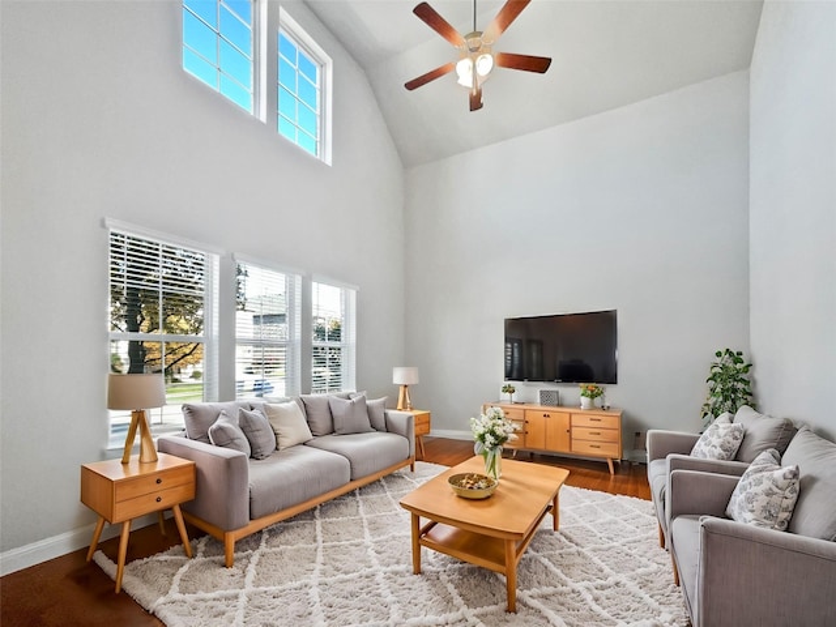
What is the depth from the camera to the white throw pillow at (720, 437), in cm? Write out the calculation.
Edges: (690, 455), (742, 425)
Actual size across the view ≈ 38.6 cm
Apparent size = √((742 - 690)² + (455 - 425)²) = 60 px
Focal length ≈ 420 px
Depth = focal length × actual size / apparent size = 420 × 38.6 / 60 = 270.2 cm
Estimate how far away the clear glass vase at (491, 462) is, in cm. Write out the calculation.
Edges: (497, 447), (497, 482)
Actual size across the view ≈ 23.4 cm
Apparent size = 482 - 447 = 35 px
Depth = focal length × actual size / apparent size = 420 × 23.4 / 35 = 280.8 cm
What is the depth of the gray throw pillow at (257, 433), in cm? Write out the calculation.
Edges: (244, 408), (263, 459)
Actual size across the view ≈ 42.2 cm
Apparent size = √((263 - 244)² + (459 - 408)²) = 54 px
Depth = focal length × actual size / apparent size = 420 × 42.2 / 54 = 328.2 cm
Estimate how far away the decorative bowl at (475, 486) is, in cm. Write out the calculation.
Edges: (448, 482), (496, 488)
Actual size across the view ≈ 30.0 cm
Apparent size = √((496 - 448)² + (488 - 482)²) = 48 px
Depth = focal length × actual size / apparent size = 420 × 30.0 / 48 = 262.5 cm
